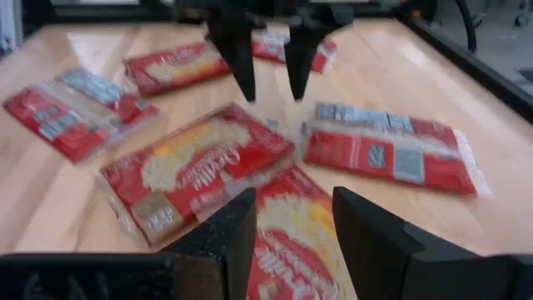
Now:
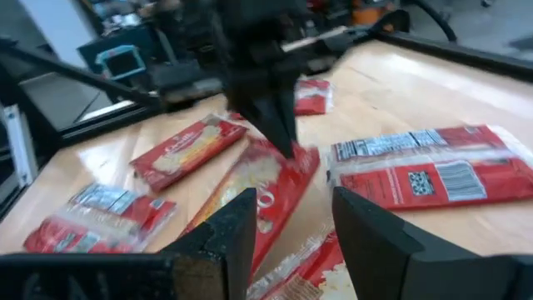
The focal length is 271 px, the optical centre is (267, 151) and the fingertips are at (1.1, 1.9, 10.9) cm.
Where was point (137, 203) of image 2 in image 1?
[123, 99]
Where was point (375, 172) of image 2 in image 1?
[343, 136]
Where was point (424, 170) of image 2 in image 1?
[384, 146]
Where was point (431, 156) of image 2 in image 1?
[396, 137]
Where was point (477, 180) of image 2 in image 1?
[421, 166]
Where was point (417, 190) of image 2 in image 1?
[372, 160]
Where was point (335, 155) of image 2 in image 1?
[315, 112]
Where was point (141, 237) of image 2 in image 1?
[121, 130]
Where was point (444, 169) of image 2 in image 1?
[400, 151]
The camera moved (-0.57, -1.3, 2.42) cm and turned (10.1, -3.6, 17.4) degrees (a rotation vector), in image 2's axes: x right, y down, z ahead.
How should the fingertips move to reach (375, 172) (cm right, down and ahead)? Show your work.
Match in image 1: (343, 136)
Lens distortion: small
With the camera's turn undone = (343, 136) rotated by (-10.1, 3.6, -17.4) degrees = (360, 158)
Shift in x = 360 − 375 = -15 px
Pixels from centre = 360 − 267 = 93 px
Depth = (focal length × move right − pixels from centre × move ahead) / shift = (271 × (-0.57) − 93 × 2.42) / (-15) = (-154.47 − 225.06) / (-15) = -379.53 / (-15) = 25.3 cm
Right of the camera = (x − centre x) × depth / focal length = (375 − 267) × 25.3 / 271 = 10.1 cm
Down from the camera = (y − centre y) × depth / focal length = (172 − 151) × 25.3 / 271 = 2.0 cm
Offset = (right, down, depth) − fingertips = (10.1, 2.0, 25.3) − (1.1, 1.9, 10.9) = (9.0, 0.1, 14.4) cm
Would closing now pinch that exact spot? no
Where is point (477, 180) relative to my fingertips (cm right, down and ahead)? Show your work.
Match in image 1: (421, 166)
Lens distortion: small, but the point shifts too little to triangulate reliably
Estimated depth ≈ 22.2 cm
Right of the camera ≈ 17.4 cm
Down from the camera ≈ 2.4 cm
Offset = (right, down, depth) − fingertips = (17.4, 2.4, 22.2) − (1.1, 1.9, 10.9) = (16.3, 0.5, 11.3) cm
Would closing now pinch that exact spot? no
